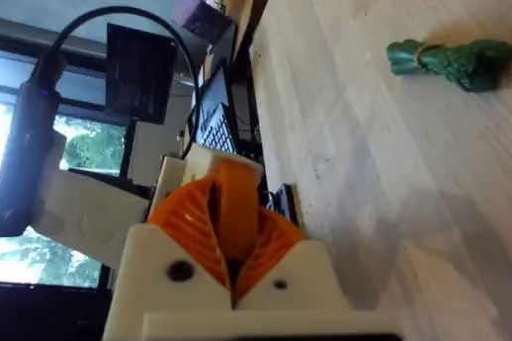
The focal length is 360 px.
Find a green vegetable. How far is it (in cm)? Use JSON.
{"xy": [450, 59], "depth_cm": 22.6}
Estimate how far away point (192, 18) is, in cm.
148.0
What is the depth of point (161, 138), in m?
2.845
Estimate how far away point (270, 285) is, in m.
0.141
